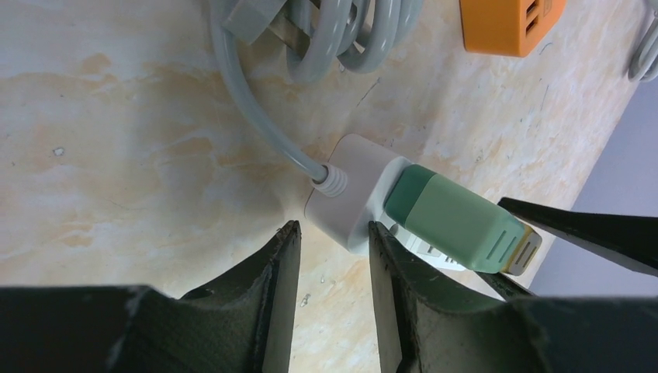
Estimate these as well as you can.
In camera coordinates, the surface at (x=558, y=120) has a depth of 35.0 cm.
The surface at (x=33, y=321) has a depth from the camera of 3.2 cm.
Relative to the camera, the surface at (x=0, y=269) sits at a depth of 9.4 cm.
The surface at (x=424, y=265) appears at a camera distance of 9.5 cm.
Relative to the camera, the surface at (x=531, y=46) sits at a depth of 17.4 cm.
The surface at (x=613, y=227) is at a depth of 13.0 cm.
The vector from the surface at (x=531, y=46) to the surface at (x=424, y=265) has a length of 14.7 cm.
